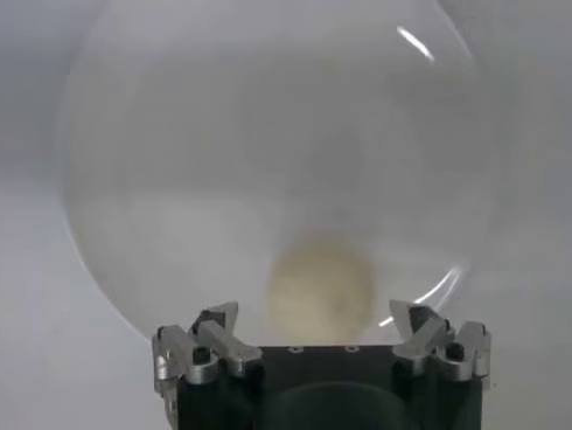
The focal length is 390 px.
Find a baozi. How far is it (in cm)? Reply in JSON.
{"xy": [321, 289], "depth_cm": 30.8}
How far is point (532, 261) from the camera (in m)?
0.335
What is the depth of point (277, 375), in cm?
15.0
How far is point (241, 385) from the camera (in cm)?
14.5
